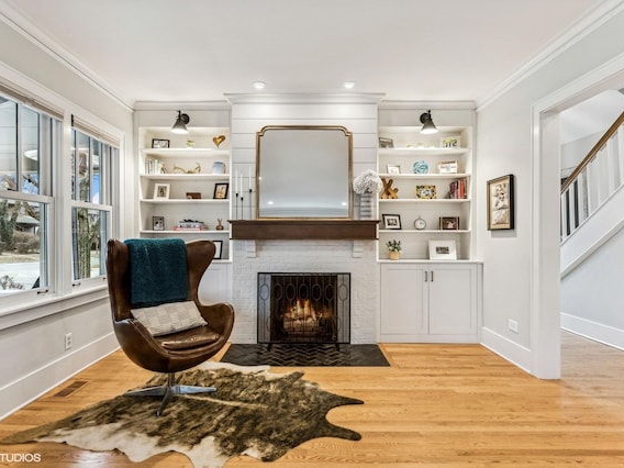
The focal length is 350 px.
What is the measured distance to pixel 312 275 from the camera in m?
3.80

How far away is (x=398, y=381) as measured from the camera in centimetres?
288

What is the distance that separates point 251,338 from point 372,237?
172 cm

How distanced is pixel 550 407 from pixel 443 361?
3.16 ft

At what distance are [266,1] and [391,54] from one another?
1192 mm

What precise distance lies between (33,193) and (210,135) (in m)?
2.07

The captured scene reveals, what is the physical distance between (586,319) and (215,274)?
442 cm

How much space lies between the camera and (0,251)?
2.31 meters

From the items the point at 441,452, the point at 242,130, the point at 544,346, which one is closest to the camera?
the point at 441,452

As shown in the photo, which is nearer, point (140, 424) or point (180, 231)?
point (140, 424)

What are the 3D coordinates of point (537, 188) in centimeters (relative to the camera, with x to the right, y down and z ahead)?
(190, -38, 302)

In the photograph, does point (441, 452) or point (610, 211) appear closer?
point (441, 452)

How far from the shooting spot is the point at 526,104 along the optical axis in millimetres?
3237

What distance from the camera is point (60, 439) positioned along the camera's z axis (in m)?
1.97

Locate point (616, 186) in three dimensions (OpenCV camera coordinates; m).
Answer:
(3.43, -0.54, 4.07)

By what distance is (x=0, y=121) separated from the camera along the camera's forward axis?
2327mm

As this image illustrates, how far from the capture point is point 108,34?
261 centimetres

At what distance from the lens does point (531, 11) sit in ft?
7.97

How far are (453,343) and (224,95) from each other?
12.1 ft

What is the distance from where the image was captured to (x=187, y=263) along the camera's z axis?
2.92m

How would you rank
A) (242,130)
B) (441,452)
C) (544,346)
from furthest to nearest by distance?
1. (242,130)
2. (544,346)
3. (441,452)

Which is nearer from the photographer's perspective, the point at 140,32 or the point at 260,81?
the point at 140,32

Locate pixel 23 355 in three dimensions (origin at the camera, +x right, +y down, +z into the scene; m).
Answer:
(-2.01, 0.85, 2.38)
